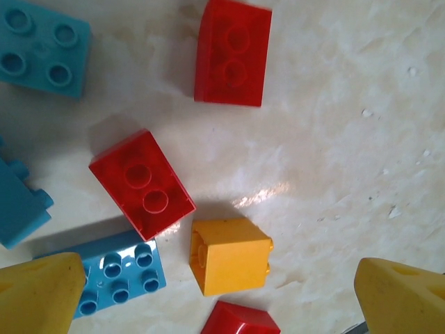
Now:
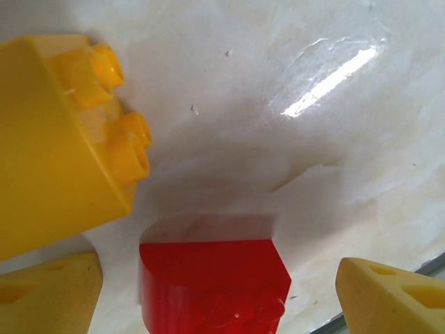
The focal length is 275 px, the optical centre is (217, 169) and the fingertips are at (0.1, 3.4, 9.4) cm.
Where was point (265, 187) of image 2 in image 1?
[274, 286]
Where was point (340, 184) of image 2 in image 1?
[301, 291]
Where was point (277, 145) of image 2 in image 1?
[284, 269]
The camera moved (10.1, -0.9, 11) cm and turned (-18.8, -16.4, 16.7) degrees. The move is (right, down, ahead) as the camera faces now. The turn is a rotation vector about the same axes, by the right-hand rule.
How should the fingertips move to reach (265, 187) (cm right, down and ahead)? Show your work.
In image 1: (274, 286)
Lens distortion: small
With the camera's turn undone = (274, 286) rotated by (18.8, 16.4, -16.7) degrees = (376, 164)
Parallax in x = 376 - 265 = 111 px
Pixels from centre = 376 - 217 = 159 px
Depth = (focal length * move right - pixels from centre * move ahead) / parallax = (275 * 10.1 - 159 * 11) / 111 = (2777.5 - 1749) / 111 = 1028.5 / 111 = 9.3 cm
Right of the camera = (x - centre x) * depth / focal length = (265 - 217) * 9.3 / 275 = 1.6 cm
Down from the camera = (y - centre y) * depth / focal length = (187 - 169) * 9.3 / 275 = 0.6 cm
Offset = (right, down, depth) - fingertips = (1.6, 0.6, 9.3) - (0.1, 3.4, 9.4) = (1.5, -2.8, -0.1) cm
If I closed now, would that point be between the fingertips? no
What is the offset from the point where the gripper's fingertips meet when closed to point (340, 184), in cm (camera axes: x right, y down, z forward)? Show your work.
In image 1: (301, 291)
Lens distortion: small
With the camera's turn undone = (301, 291) rotated by (18.8, 16.4, -16.7) degrees = (409, 162)
Parallax in x = 409 - 340 = 69 px
Pixels from centre = 409 - 217 = 192 px
Depth = (focal length * move right - pixels from centre * move ahead) / parallax = (275 * 10.1 - 192 * 11) / 69 = (2777.5 - 2112) / 69 = 665.5 / 69 = 9.6 cm
Right of the camera = (x - centre x) * depth / focal length = (340 - 217) * 9.6 / 275 = 4.3 cm
Down from the camera = (y - centre y) * depth / focal length = (184 - 169) * 9.6 / 275 = 0.5 cm
Offset = (right, down, depth) - fingertips = (4.3, 0.5, 9.6) - (0.1, 3.4, 9.4) = (4.2, -2.9, 0.2) cm
If I closed now, would that point be between the fingertips? no
